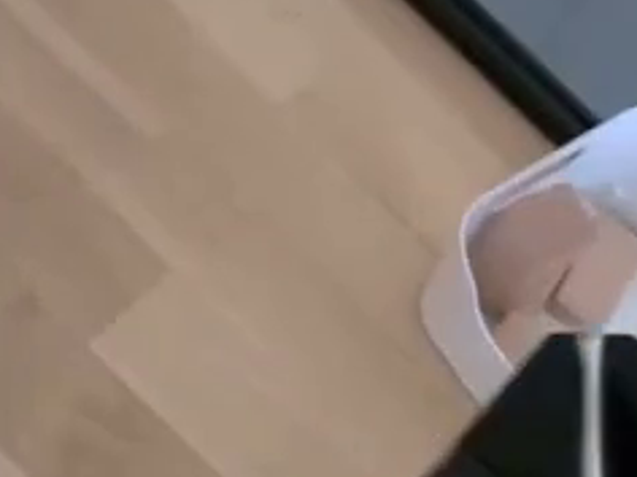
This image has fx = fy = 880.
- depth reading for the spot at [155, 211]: 36.9 cm.
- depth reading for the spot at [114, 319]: 34.8 cm.
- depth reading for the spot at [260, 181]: 38.4 cm.
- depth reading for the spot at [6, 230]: 35.6 cm.
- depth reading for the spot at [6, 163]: 36.8 cm.
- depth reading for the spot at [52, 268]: 35.2 cm.
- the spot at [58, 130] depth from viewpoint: 37.8 cm.
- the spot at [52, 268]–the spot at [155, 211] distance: 4.3 cm.
